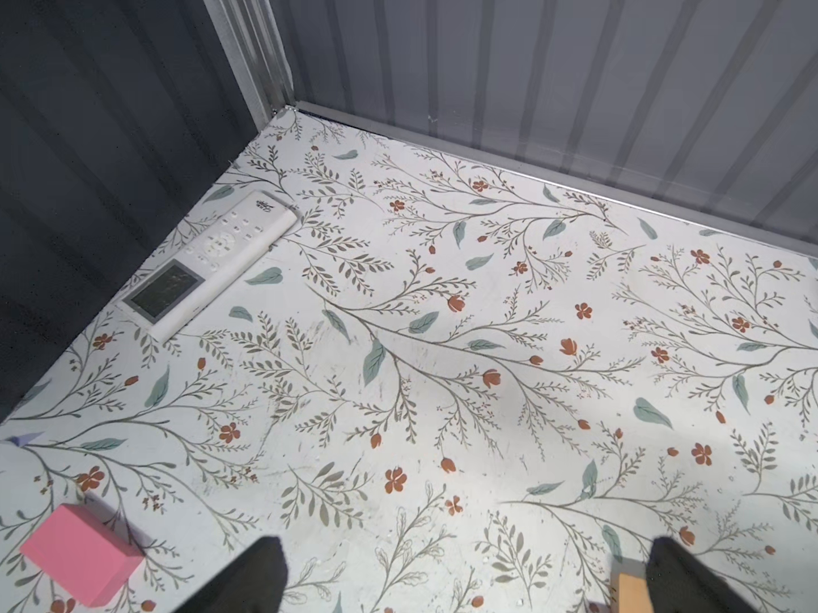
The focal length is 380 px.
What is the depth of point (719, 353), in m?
0.336
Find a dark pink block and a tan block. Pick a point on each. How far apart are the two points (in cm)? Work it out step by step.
Dark pink block: pixel (73, 546), depth ≈ 23.2 cm
Tan block: pixel (632, 607), depth ≈ 23.4 cm
Gap across the image ≈ 34.4 cm
Depth gap = 23.4 - 23.2 = 0.2 cm
Distance = √(gap across the image² + depth gap²) = √(34.4² + 0.2²) = 34.4 cm
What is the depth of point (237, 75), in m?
0.448
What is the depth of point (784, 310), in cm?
36.2
